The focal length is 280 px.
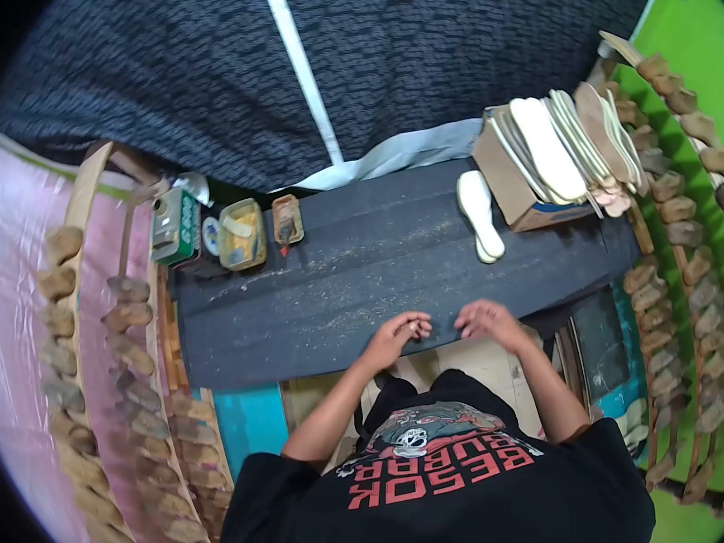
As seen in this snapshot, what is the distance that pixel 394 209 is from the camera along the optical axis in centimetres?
70.0

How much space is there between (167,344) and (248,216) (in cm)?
47.4

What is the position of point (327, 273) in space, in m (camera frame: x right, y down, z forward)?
(-0.086, 0.004, 0.699)

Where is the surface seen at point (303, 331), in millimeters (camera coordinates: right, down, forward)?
(-144, 145, 658)

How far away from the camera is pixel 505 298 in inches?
24.14

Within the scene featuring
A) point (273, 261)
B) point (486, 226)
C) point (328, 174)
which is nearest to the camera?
point (486, 226)

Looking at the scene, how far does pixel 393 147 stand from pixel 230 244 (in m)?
0.586

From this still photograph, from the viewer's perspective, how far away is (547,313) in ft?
3.473

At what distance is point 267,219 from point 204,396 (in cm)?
55.8

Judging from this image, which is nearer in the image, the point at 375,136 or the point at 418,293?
the point at 418,293

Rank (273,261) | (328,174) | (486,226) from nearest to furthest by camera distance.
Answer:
1. (486,226)
2. (273,261)
3. (328,174)

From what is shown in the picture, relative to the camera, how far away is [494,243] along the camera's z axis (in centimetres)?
61.1

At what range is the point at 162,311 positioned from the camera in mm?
724

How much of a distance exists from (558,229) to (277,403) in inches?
42.03

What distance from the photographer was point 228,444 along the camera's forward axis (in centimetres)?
84.3

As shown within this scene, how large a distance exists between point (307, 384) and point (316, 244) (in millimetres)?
961

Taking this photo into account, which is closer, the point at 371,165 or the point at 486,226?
the point at 486,226

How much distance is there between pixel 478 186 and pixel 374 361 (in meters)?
0.506

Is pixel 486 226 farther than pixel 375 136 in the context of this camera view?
No

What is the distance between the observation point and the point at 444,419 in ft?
1.131

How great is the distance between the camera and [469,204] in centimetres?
65.6

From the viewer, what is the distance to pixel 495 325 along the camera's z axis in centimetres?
47.7

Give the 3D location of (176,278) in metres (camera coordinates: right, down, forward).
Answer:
(-0.612, 0.023, 0.769)
